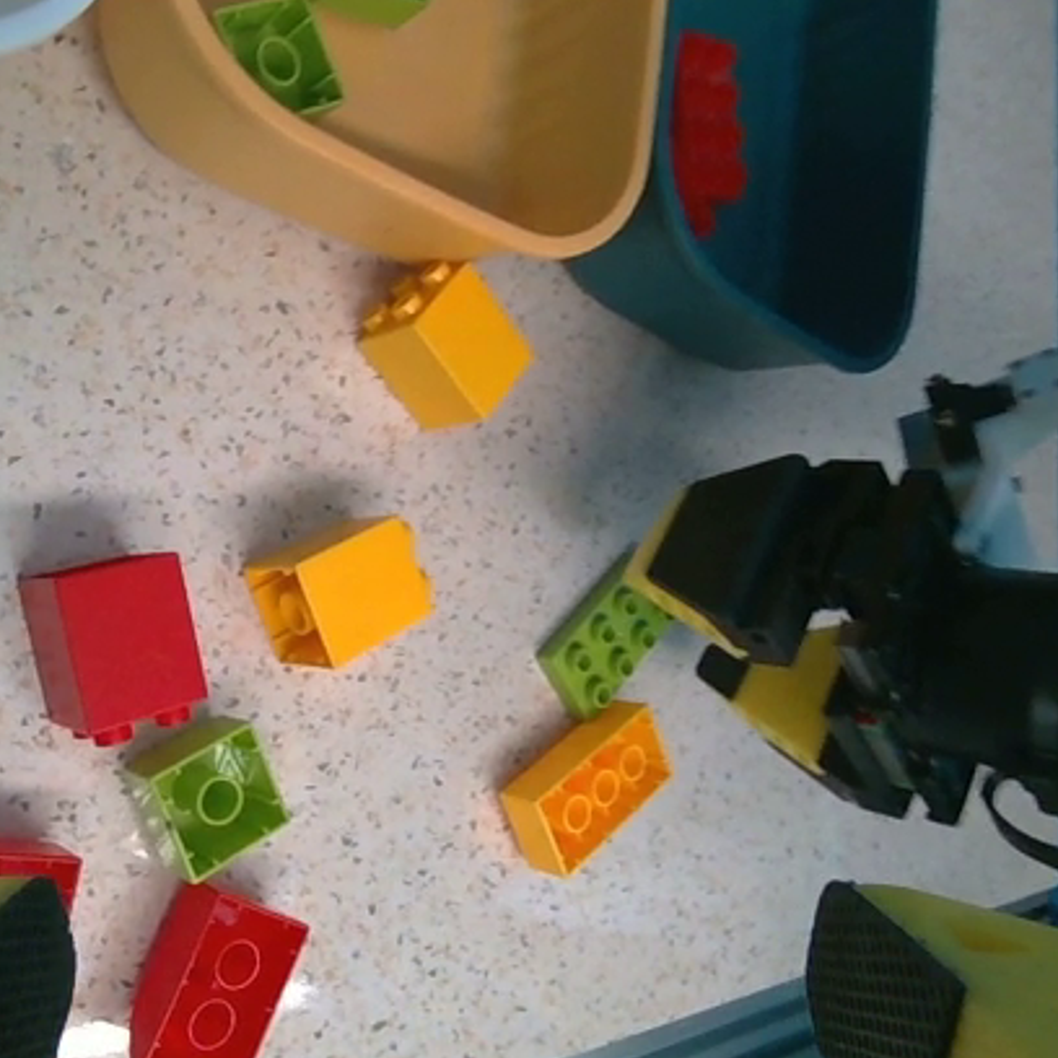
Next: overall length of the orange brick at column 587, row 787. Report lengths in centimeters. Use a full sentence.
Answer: The longest visible dimension of the orange brick at column 587, row 787 is 7 cm.
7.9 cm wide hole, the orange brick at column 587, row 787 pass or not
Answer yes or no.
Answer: Yes.
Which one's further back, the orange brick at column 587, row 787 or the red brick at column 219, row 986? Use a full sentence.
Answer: Comparing how far the orange brick at column 587, row 787 and the red brick at column 219, row 986 are from the camera, the farther is the orange brick.
